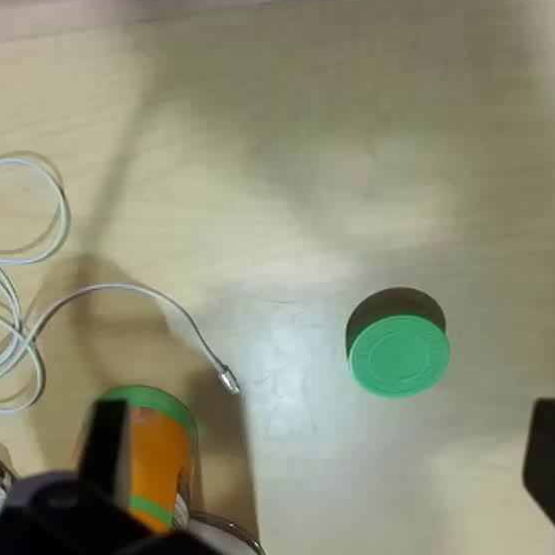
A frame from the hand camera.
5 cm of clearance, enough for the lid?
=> no
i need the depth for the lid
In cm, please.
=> 51.6 cm
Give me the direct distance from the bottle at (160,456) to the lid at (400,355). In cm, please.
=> 18.2 cm
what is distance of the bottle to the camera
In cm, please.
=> 50.3 cm
